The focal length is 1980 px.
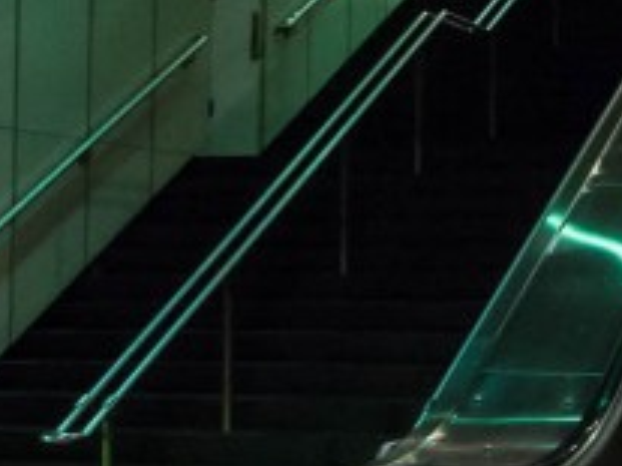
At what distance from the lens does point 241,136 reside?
1016cm

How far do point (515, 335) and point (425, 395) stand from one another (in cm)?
129

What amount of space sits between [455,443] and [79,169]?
3.94m

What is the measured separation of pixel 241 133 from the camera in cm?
1016

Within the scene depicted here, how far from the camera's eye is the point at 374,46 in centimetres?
1137

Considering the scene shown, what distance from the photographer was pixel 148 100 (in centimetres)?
929

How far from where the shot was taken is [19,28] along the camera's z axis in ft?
27.2

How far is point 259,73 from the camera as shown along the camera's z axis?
10.3m

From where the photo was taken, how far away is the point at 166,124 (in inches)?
373

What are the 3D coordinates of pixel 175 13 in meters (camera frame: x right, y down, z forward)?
(-0.62, -1.03, 9.49)

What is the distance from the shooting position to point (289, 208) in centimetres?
893

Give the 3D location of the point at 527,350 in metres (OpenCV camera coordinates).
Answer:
(0.60, 0.33, 5.48)

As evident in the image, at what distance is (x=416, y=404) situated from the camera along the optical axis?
676 centimetres

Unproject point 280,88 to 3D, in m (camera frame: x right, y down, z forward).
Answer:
(-0.15, -0.76, 10.55)
